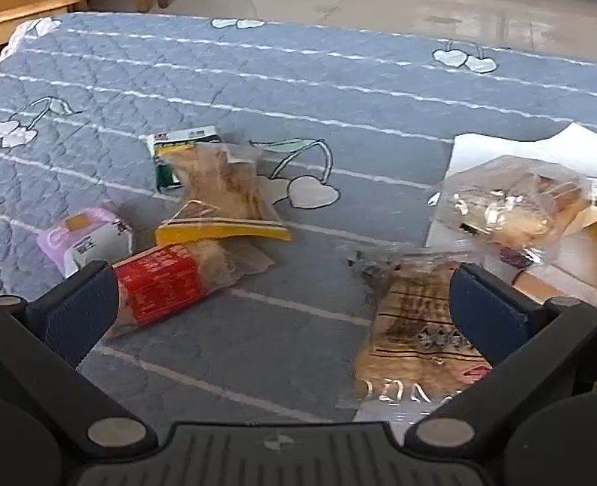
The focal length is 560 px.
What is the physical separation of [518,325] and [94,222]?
273 millimetres

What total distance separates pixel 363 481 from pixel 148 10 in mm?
2237

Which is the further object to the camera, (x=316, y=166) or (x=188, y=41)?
(x=188, y=41)

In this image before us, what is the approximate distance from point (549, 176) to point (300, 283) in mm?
156

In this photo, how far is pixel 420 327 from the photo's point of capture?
257 mm

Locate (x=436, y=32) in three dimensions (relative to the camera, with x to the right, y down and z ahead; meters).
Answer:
(0.501, -0.740, 1.868)

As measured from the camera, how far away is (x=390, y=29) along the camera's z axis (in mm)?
1885

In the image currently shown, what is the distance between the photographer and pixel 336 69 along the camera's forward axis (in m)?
0.52

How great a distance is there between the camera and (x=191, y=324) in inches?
11.71

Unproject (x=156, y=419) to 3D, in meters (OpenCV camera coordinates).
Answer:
(-0.066, 0.086, 0.253)

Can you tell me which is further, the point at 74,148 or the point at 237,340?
the point at 74,148

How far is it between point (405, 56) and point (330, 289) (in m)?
0.33

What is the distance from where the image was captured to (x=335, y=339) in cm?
28.9

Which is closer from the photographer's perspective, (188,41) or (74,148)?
(74,148)

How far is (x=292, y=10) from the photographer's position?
2043 mm

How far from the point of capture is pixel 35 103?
490 millimetres

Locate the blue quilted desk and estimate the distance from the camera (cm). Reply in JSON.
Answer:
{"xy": [467, 102], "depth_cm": 47.0}

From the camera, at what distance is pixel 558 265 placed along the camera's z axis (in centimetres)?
28.6
